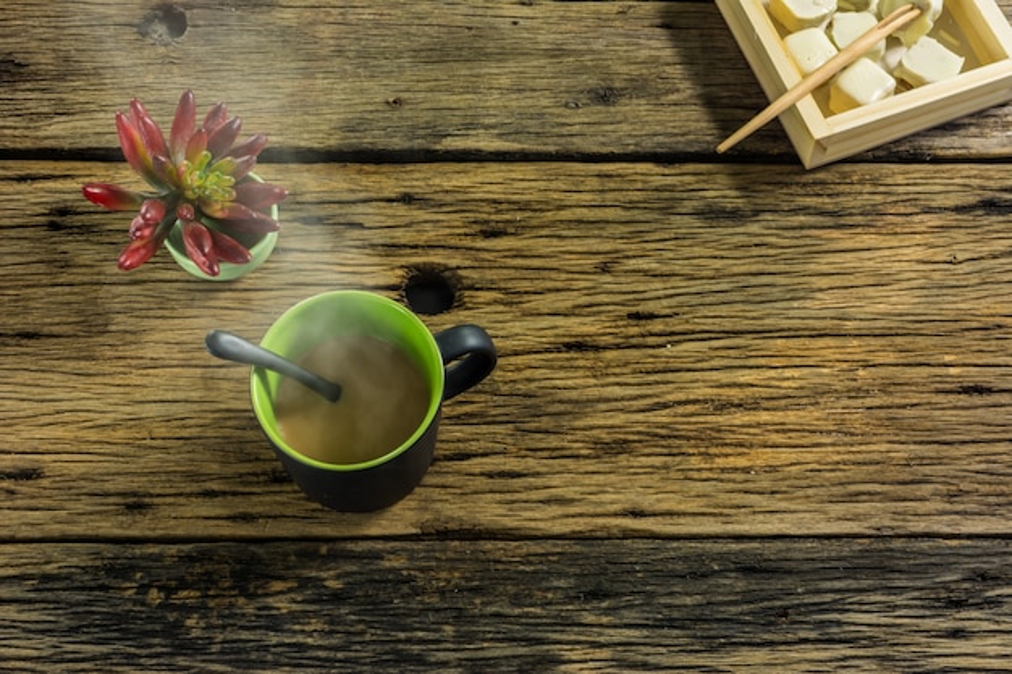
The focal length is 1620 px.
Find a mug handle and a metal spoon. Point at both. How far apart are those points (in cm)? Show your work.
Mug handle: at (466, 358), depth ≈ 77.5 cm
Metal spoon: at (267, 361), depth ≈ 71.4 cm
Gap in the image plane ≈ 8.6 cm
Depth gap = 77.5 - 71.4 = 6.1 cm
Straight-line distance = sqrt(gap in the image plane^2 + depth gap^2) = sqrt(8.6^2 + 6.1^2) = 10.5 cm
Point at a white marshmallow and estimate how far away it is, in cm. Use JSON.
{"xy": [928, 63], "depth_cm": 85.4}
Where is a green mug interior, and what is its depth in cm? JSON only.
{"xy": [341, 324], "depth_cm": 76.0}
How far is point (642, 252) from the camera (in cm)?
84.5
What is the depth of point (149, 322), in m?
0.82
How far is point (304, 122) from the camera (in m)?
0.86
